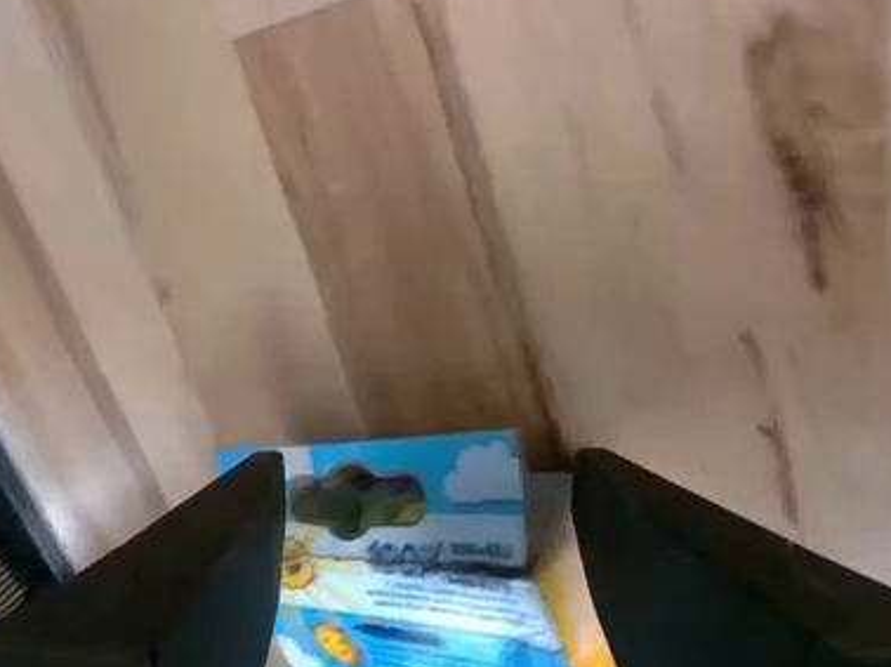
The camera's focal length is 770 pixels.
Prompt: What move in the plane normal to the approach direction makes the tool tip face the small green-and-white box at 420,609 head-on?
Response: Roughly 0.002 m left and 0.025 m down.

